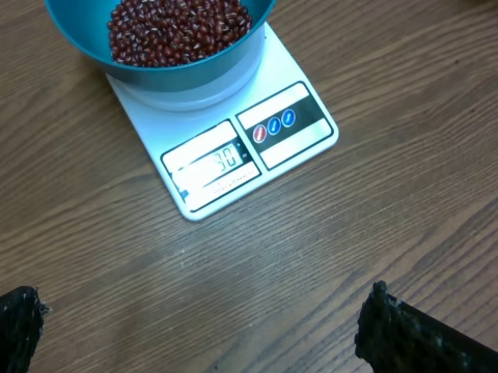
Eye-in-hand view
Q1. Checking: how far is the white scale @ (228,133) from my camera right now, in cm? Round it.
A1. 28 centimeters

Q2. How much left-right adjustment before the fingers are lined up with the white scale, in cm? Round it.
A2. 2 centimeters to the right

